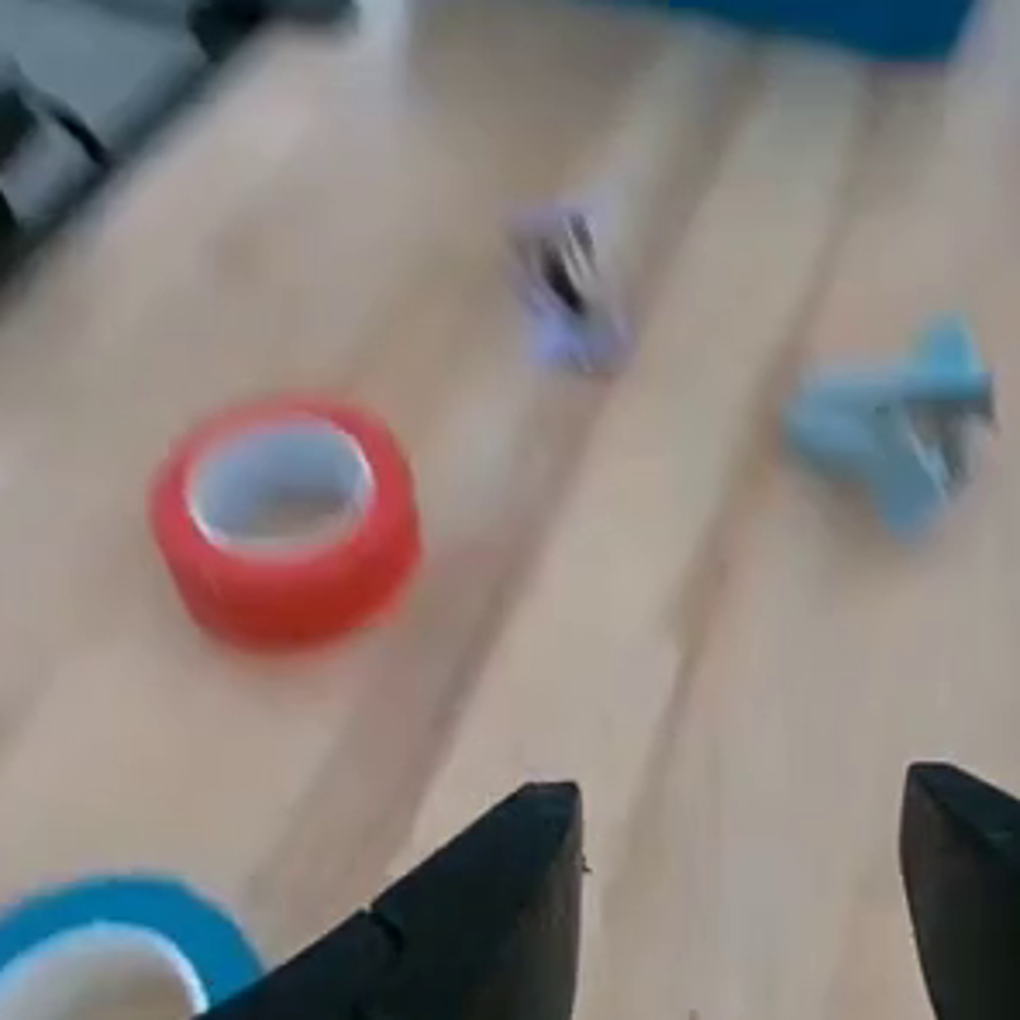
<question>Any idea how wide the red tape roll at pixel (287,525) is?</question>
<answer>0.058 m</answer>
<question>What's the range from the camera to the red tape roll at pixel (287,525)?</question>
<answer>0.283 m</answer>
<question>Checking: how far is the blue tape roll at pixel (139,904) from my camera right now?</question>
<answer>0.207 m</answer>
